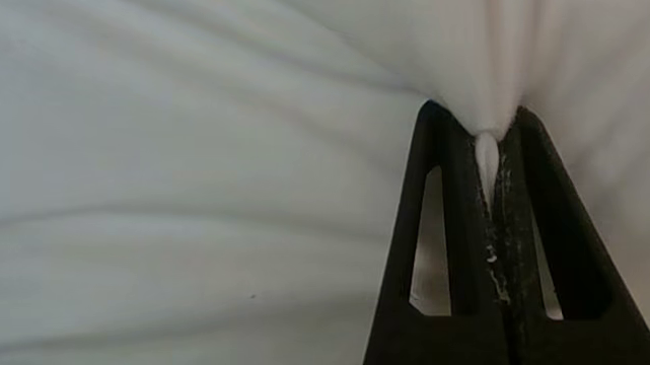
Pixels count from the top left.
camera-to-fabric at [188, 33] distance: 6 inches
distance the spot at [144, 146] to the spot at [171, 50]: 1 inch
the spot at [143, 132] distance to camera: 6 inches
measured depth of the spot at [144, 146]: 6 inches
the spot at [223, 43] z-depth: 6 inches
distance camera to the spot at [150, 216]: 7 inches
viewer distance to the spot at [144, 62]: 6 inches
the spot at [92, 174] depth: 7 inches
